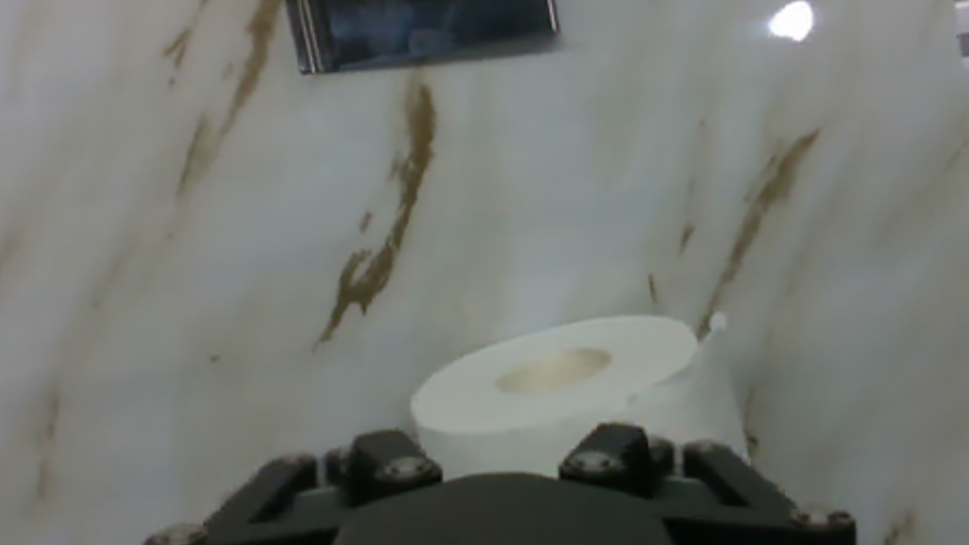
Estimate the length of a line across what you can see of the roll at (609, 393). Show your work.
Physical size ≈ 10.9 cm
Edges: (414, 415), (729, 380)
Size in the image = sqrt((729 - 414)^2 + (415 - 380)^2) = 317 px
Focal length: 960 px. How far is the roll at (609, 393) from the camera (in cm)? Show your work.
Distance from the camera = focal length * physical size / size in the image = 960 * 10.9 / 317 = 33.0 cm
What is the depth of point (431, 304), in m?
0.387
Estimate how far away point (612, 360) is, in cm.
33.4
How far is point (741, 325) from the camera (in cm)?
39.6
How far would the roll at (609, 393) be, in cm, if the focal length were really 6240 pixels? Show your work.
Distance from the camera = focal length * physical size / size in the image = 6240 * 10.9 / 317 = 214.6 cm
